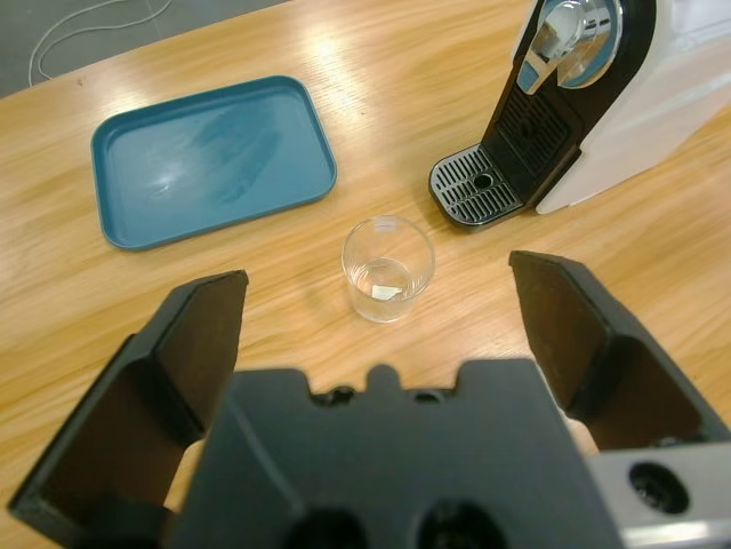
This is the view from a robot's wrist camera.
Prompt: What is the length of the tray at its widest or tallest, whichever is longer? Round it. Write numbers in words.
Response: twenty-four centimetres

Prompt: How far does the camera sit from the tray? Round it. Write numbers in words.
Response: thirty-six centimetres

